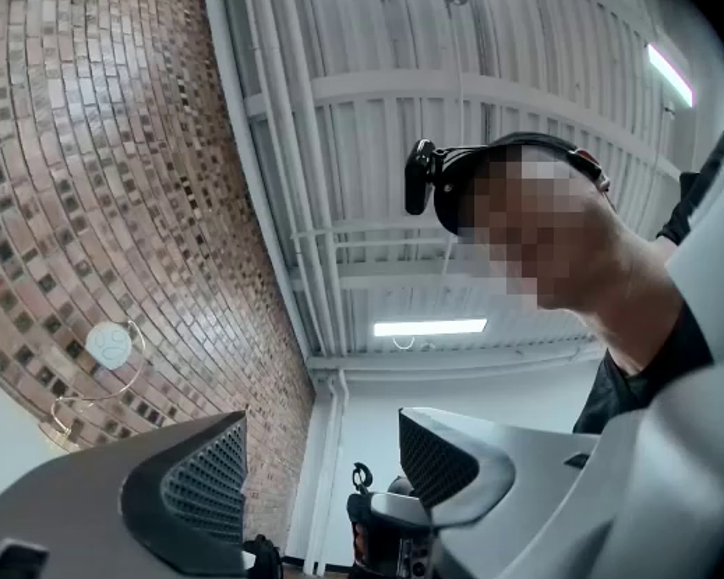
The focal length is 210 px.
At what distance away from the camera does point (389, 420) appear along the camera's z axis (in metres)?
2.59

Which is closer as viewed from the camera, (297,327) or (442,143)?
(442,143)

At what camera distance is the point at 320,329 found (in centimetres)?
241.1

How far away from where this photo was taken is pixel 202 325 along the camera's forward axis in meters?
0.84

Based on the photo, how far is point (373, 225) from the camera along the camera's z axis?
72.49 inches

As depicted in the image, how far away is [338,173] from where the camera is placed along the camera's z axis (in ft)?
5.92

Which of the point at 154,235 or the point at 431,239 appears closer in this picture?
the point at 154,235

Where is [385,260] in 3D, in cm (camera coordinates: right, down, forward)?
(26.2, -32.2, 233.7)

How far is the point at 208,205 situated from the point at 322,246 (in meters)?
1.08

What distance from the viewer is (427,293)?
2.59 metres

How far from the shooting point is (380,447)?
2310 millimetres

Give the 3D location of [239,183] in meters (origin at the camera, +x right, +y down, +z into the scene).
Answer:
(-0.784, -0.727, 1.180)

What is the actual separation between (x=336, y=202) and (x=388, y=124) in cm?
83.4

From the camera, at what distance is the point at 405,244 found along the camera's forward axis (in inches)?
87.91

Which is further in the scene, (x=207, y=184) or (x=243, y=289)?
(x=243, y=289)

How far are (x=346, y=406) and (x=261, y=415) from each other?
1.62 meters

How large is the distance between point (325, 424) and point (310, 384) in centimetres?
63.1

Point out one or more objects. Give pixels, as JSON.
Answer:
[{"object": "office chair", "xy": [385, 565]}]
